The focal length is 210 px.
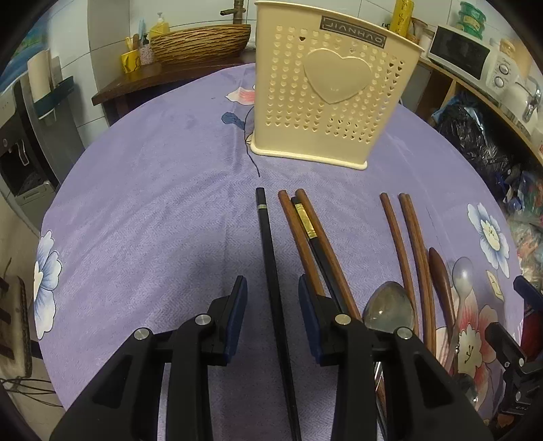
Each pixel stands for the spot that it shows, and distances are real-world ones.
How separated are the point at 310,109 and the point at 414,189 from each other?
159mm

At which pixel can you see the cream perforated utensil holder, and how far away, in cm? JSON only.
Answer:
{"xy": [325, 95], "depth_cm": 14.5}

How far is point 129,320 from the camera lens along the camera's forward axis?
0.104 m

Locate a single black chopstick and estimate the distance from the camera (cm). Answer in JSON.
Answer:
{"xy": [267, 244], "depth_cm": 14.6}

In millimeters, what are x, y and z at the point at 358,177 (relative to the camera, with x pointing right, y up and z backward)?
(92, 54, -203)

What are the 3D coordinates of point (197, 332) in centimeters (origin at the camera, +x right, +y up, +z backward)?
(-2.8, -3.9, -6.8)

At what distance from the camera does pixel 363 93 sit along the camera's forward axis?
5.43 inches

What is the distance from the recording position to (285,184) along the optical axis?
18.3 centimetres

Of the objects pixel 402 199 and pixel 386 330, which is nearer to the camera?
pixel 386 330

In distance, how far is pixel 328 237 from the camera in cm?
15.7

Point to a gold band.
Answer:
(307, 227)

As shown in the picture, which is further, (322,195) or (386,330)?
(322,195)

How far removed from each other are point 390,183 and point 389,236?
79 mm

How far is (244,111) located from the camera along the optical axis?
0.255m

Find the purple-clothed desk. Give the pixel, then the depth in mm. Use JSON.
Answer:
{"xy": [152, 210], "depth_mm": 153}

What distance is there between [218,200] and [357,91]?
5.96 inches

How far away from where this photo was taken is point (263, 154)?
20.3cm

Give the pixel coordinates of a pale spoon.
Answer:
[463,275]

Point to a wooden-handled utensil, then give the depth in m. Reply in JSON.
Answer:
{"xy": [439, 271], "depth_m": 0.139}

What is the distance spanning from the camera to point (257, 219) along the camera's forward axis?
0.158 m

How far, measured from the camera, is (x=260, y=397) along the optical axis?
3.59 inches

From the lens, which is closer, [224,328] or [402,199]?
[224,328]

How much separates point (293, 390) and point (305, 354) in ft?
0.082
